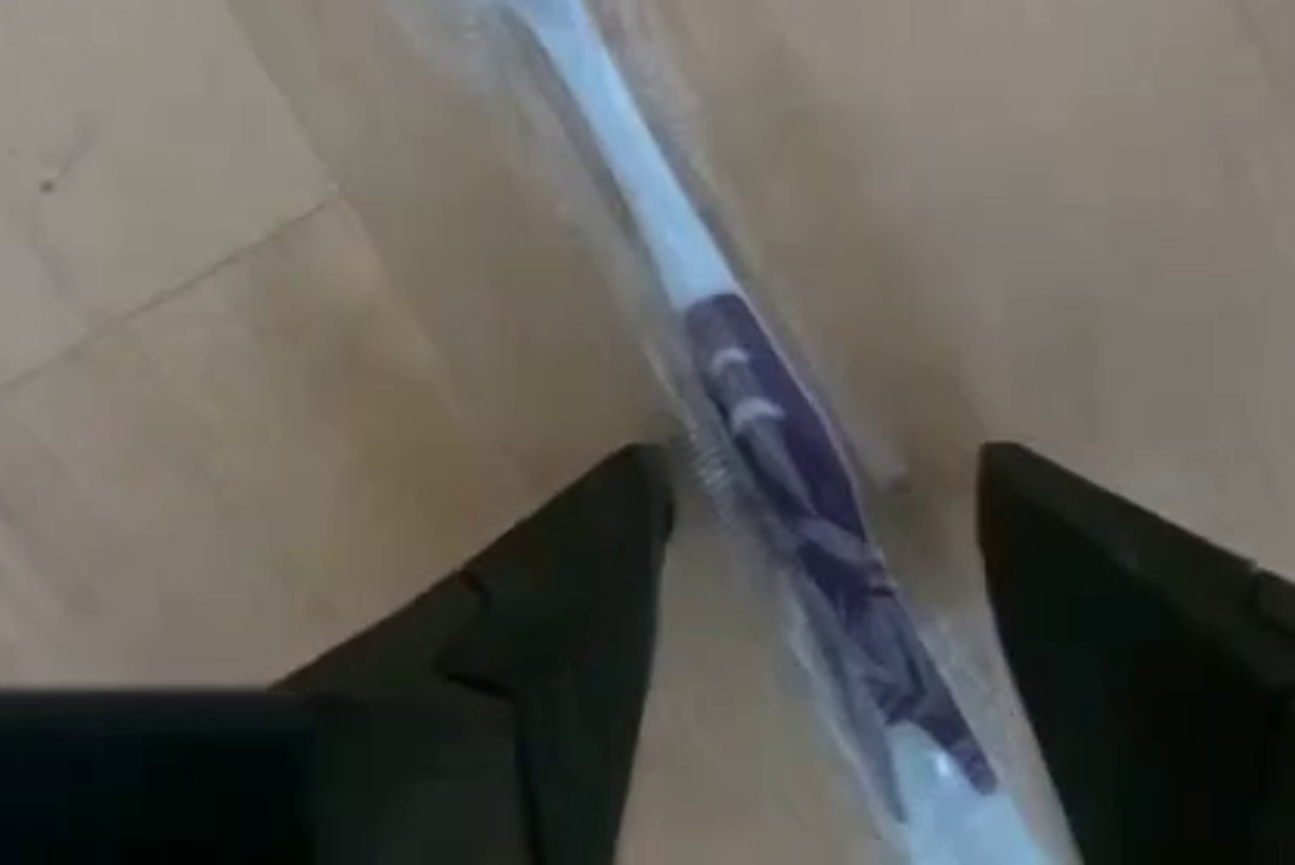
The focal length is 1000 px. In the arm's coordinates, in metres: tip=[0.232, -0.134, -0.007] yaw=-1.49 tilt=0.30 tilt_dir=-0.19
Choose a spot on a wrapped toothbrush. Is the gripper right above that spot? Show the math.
Wrapped toothbrush: at (714, 385)
Going straight down, the gripper lands at: (814, 479)
Error right in the image ≈ -0.011 m
Error up in the image ≈ 0.010 m
Image right, in the arm's axes = (cos(yaw), sin(yaw)) = (cos(-1.49), sin(-1.49)) = (0.081, -0.997)
Image up, in the arm's axes = (-sin(yaw), cos(yaw)) = (0.997, 0.081)
Move = error right × image right + error up × image up = -0.011 × (0.081, -0.997) + 0.010 × (0.997, 0.081) = (0.009, 0.012) m
Goal = tip + move = (0.232, -0.134) + (0.009, 0.012) = (0.241, -0.122) m
Distance to move = √(0.009² + 0.012²) = 0.015 m
Lined up (within 0.02 m)? 0.015 < 0.02, so yes
